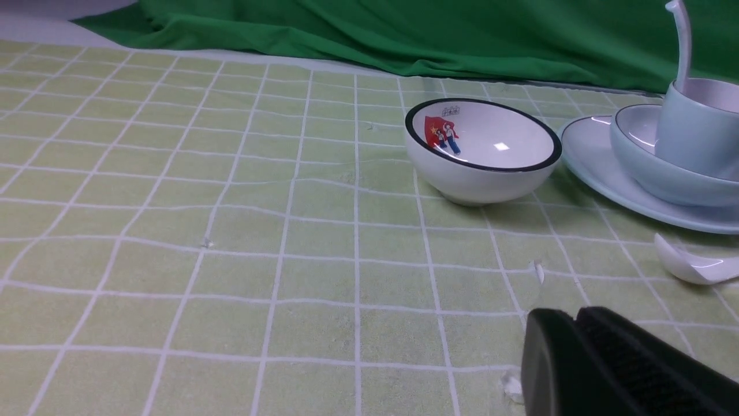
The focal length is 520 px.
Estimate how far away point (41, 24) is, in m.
0.614
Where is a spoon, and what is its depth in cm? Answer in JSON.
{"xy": [701, 270], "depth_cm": 34.5}
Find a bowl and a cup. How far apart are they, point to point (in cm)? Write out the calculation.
Bowl: pixel (483, 149), depth ≈ 41.9 cm
Cup: pixel (696, 145), depth ≈ 38.1 cm
Gap in the image plane ≈ 14.6 cm
Depth gap = 41.9 − 38.1 = 3.8 cm
Distance = √(gap in the image plane² + depth gap²) = √(14.6² + 3.8²) = 15.1 cm
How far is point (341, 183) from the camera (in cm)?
40.1
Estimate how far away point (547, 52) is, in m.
0.611
